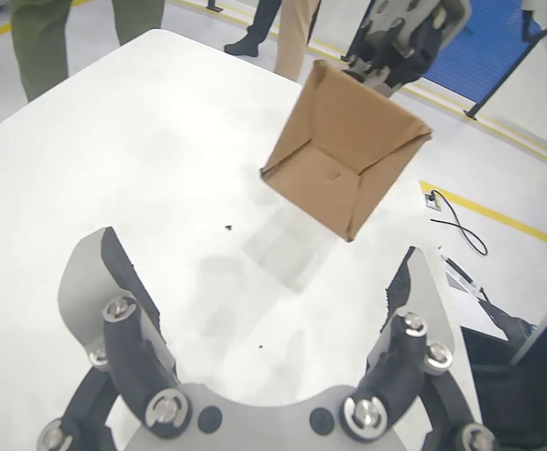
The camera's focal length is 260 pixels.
Question: Please tell me the depth of the surface at (412, 88) as seen from the camera.
Answer: Estimated at 2758 mm.

Question: Which of the surface at (406, 69) and the surface at (50, 204) is the camera farther from?
Answer: Probably the surface at (50, 204).

Question: Which one is deeper in the image, the surface at (456, 40) or the surface at (270, 112)?
Answer: The surface at (456, 40) is more distant.

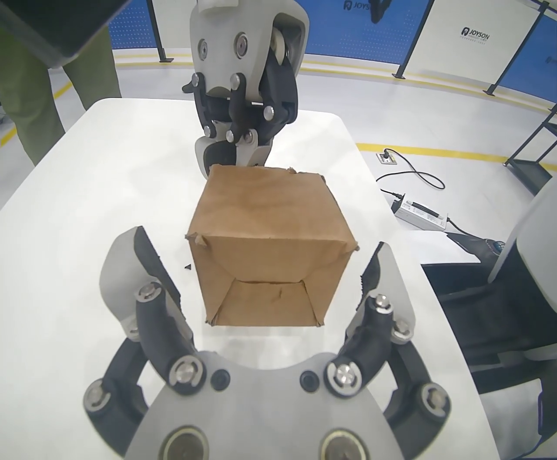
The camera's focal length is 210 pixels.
Question: Please tell me the depth of the surface at (386, 309) as seen from the camera.
Answer: Estimated at 78 mm.

Question: Which of the surface at (372, 74) and the surface at (229, 342) is the camera farther from?
Answer: Probably the surface at (372, 74).

Question: Which one is deeper in the image, the surface at (216, 334) or the surface at (143, 203)?
Answer: The surface at (143, 203) is more distant.

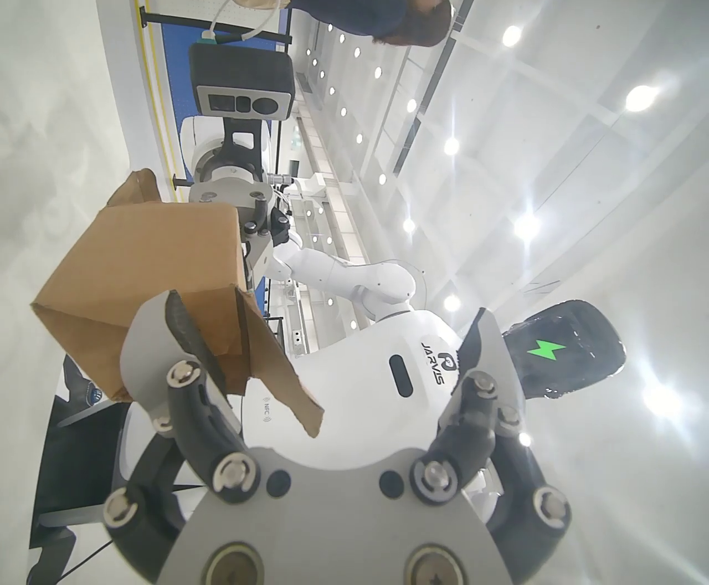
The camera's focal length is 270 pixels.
Question: Please tell me the depth of the surface at (176, 369) as seen from the camera.
Answer: Estimated at 78 mm.

Question: Which of the surface at (461, 80) and the surface at (580, 430) is the camera farther from?
Answer: Probably the surface at (461, 80).

Question: Which one is deeper in the image, the surface at (265, 246) or the surface at (440, 266)?
Answer: The surface at (440, 266) is more distant.

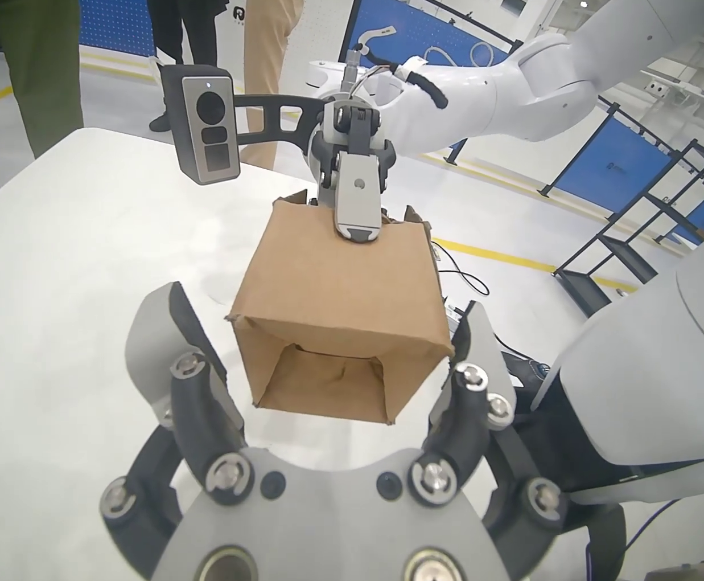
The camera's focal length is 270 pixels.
Question: Please tell me the depth of the surface at (521, 378) as seen from the camera.
Answer: Estimated at 740 mm.

Question: Which of the surface at (53, 272) and the surface at (530, 225) is the camera farther from?
Answer: Probably the surface at (530, 225).

Question: Which one is deeper in the image, the surface at (61, 61) or the surface at (271, 5)?
Answer: The surface at (271, 5) is more distant.

